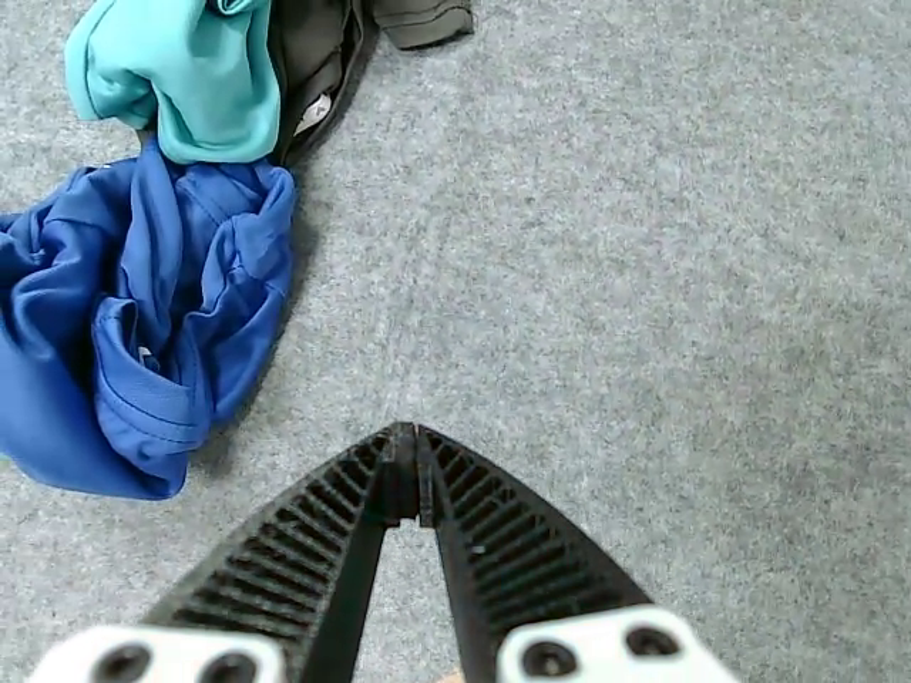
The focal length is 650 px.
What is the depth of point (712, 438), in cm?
29.4
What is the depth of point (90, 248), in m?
0.273
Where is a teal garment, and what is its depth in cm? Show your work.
Position in the image: (188, 60)
Edges: (66, 81), (276, 81)
Apparent size = 276 - 66 = 210 px
True size ~ 8.9 cm
Distance = focal length * true size / apparent size = 650 * 8.9 / 210 = 27.5 cm
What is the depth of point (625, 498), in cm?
29.3
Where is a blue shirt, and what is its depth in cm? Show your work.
Position in the image: (147, 276)
Edges: (134, 496), (150, 140)
Apparent size = sqrt((150 - 134)**2 + (496 - 140)**2) = 356 px
True size ~ 15.7 cm
Distance = focal length * true size / apparent size = 650 * 15.7 / 356 = 28.7 cm
